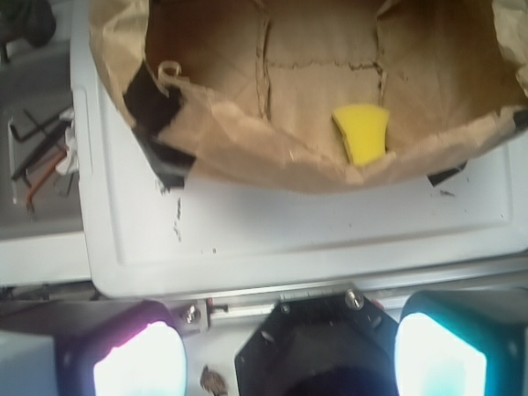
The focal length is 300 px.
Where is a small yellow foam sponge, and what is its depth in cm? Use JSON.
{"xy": [362, 123], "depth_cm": 23.8}
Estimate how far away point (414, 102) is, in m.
0.269
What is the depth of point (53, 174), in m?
0.344
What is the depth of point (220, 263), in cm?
27.1
